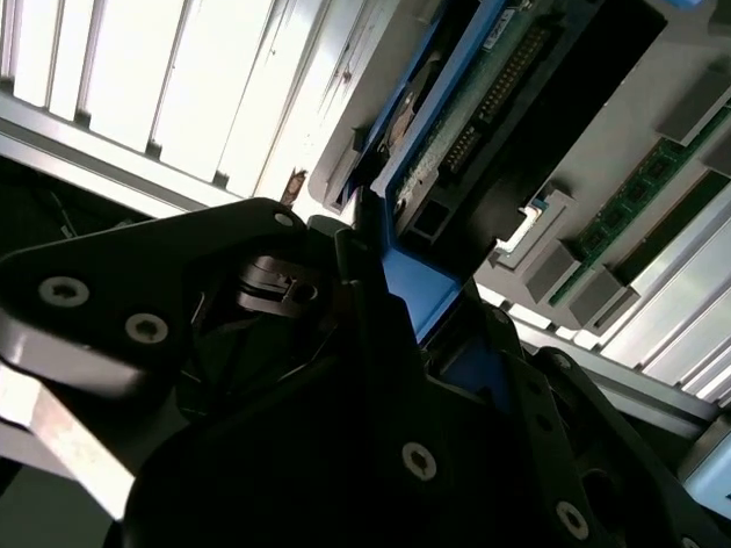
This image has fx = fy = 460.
<question>Give an estimate of the distance between pixel 660,237 and pixel 491,128. Report lengths in cm.</question>
<answer>Around 21.5 cm.</answer>
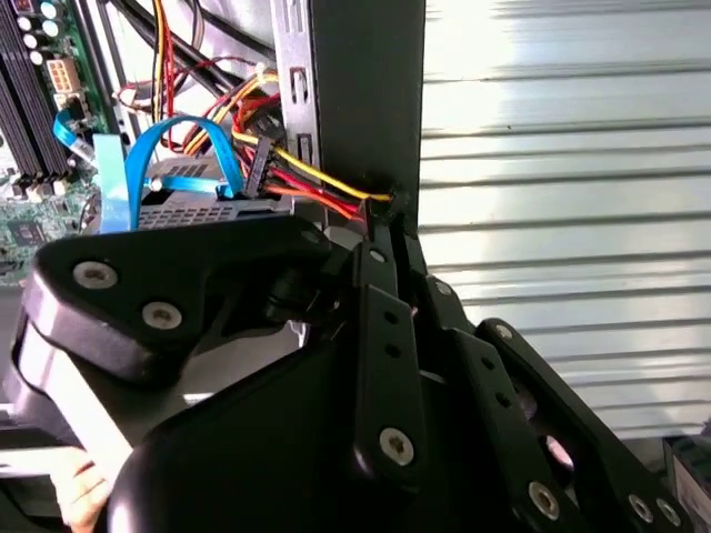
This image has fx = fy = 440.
<question>Give an estimate of the distance between pixel 140,301 and pixel 56,69. Report lengths in cm.</question>
<answer>Around 27.7 cm.</answer>
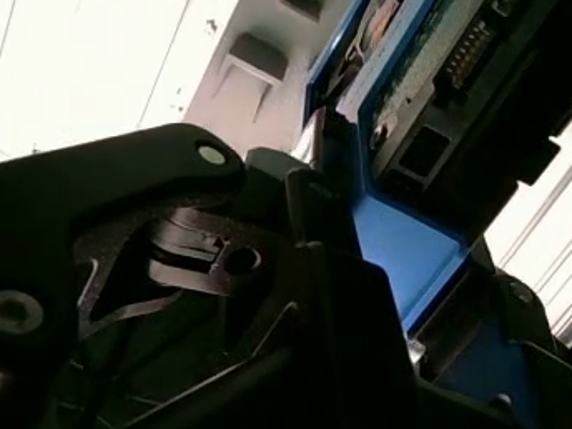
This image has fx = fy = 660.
<question>Give an estimate of the distance between pixel 471,130 and pixel 426,414. Report lengths in cm.</question>
<answer>Around 6.2 cm.</answer>
